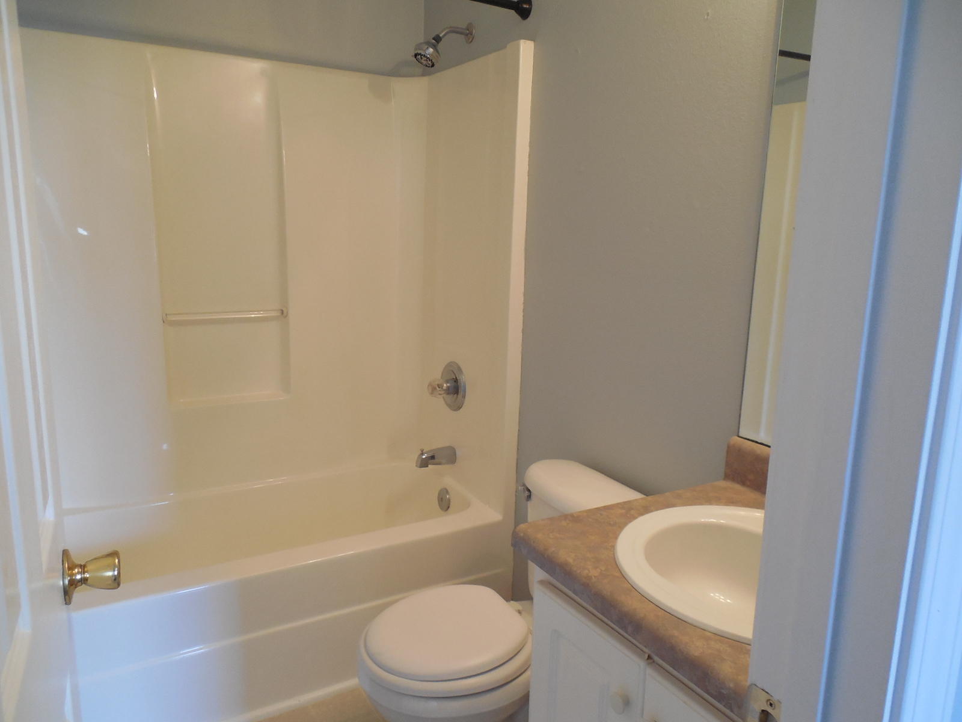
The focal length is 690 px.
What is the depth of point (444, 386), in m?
2.379
